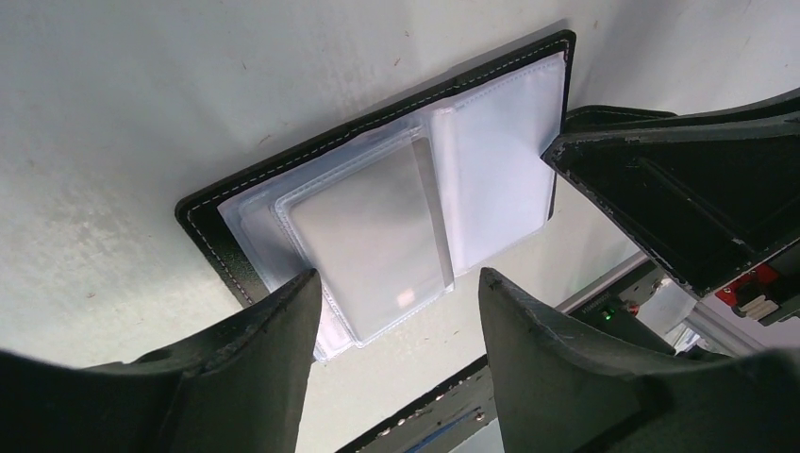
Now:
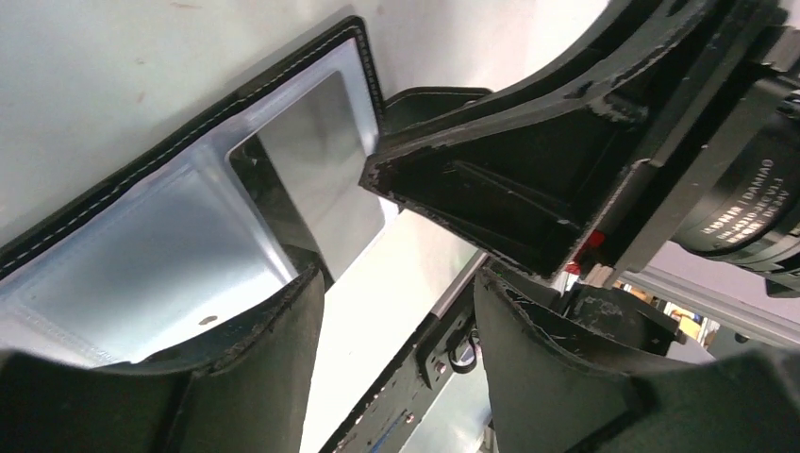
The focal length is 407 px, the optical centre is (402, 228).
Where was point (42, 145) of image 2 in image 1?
[318, 89]
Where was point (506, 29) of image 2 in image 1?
[707, 66]
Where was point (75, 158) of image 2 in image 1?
[332, 103]
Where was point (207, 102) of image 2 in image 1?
[431, 80]
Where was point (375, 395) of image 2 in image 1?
[456, 383]
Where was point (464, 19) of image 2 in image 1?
[668, 48]
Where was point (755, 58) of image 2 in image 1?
out of view
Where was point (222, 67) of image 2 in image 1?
[452, 54]
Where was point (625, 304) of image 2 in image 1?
hidden
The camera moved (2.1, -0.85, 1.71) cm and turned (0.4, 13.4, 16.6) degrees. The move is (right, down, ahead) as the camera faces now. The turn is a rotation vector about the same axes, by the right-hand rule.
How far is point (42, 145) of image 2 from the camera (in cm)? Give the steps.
Same point in image 1: (318, 89)
Lens distortion: small
With the camera's turn undone = (318, 89) rotated by (-0.4, -13.4, -16.6) degrees = (173, 126)
Disparity in x = 173 - 42 = 131 px
Pixels from centre = 173 - 402 = -229 px
Depth = (focal length * move right - pixels from centre * move ahead) / disparity = (407 * 2.1 - (-229) * 1.71) / 131 = (854.7 - (-391.59)) / 131 = 1246.29 / 131 = 9.5 cm
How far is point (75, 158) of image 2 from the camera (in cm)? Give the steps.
Same point in image 1: (332, 103)
Lens distortion: small
With the camera's turn undone = (332, 103) rotated by (-0.4, -13.4, -16.6) degrees = (193, 138)
Disparity in x = 193 - 75 = 118 px
Pixels from centre = 193 - 402 = -209 px
Depth = (focal length * move right - pixels from centre * move ahead) / disparity = (407 * 2.1 - (-209) * 1.71) / 118 = (854.7 - (-357.39)) / 118 = 1212.09 / 118 = 10.3 cm
